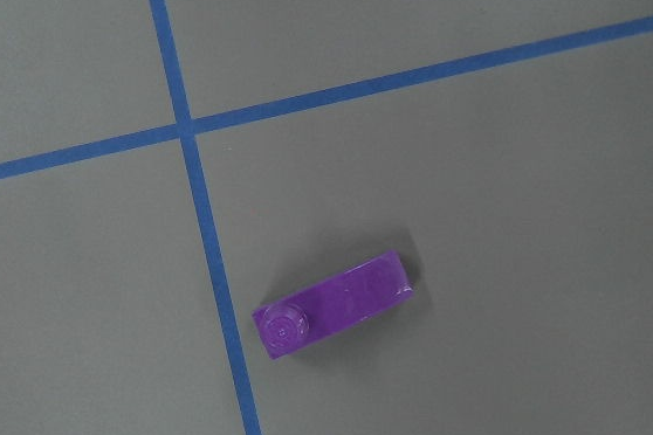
Q1. How long is the purple block physically?
a: 3 centimeters
b: 17 centimeters
c: 9 centimeters
d: 5 centimeters
A1. c

Q2. I'm about to grab the purple block. How wide is it? Report lengths in centimeters. Round it.
A2. 3 centimeters

